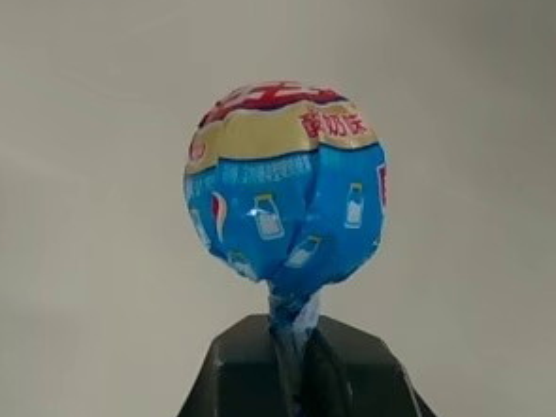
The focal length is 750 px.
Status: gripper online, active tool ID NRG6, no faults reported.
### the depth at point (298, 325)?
0.093 meters

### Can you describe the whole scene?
A round lollipop in a shiny printed wrapper stands upright between dark gripper fingers at the bottom of the view. The wrapper has small bottle pictures and some red Chinese writing on it. Behind it is a plain, softly lit greyish surface with nothing else on it.

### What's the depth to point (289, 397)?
0.074 meters

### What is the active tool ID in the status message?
The active tool ID is NRG6.

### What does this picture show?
It shows a wrapped lollipop with a blue, cream and red wrapper, held upright by a dark gripper against a plain greyish background.

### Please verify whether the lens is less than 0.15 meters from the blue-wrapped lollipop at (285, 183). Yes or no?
Yes

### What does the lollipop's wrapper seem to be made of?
Thin, shiny plastic film

